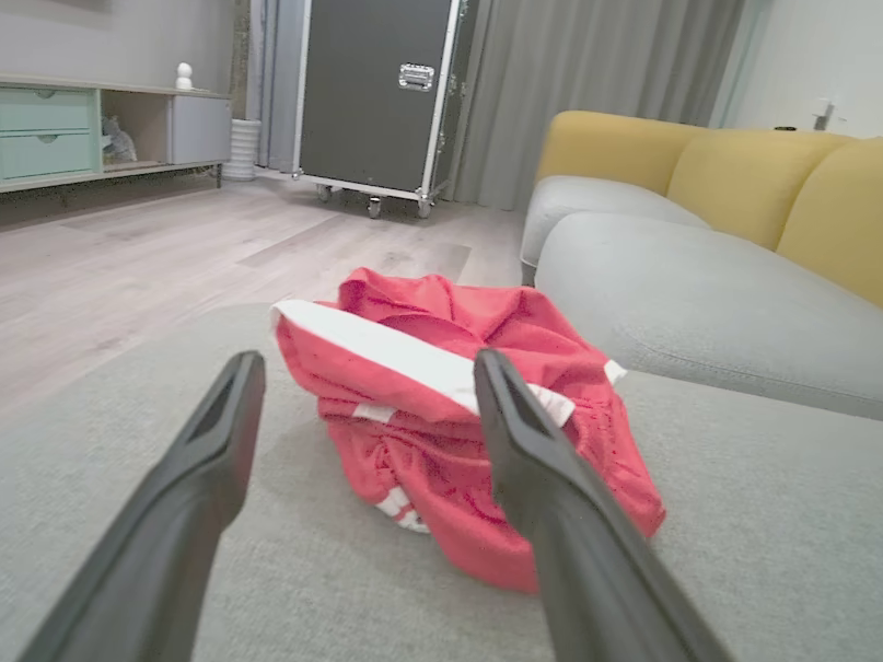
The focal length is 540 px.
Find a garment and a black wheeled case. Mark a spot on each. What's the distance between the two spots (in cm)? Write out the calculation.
Garment: pixel (431, 401), depth: about 23.1 cm
Black wheeled case: pixel (382, 61), depth: about 246.8 cm
Offset in the image plane: about 126.0 cm
Depth offset = 246.8 - 23.1 = 223.7 cm
Straight-line distance = sqrt(offset in the image plane^2 + depth offset^2) = sqrt(126.0^2 + 223.7^2) = 256.7 cm
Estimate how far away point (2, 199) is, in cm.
214.3
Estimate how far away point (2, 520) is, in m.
0.242
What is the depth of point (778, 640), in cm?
21.1
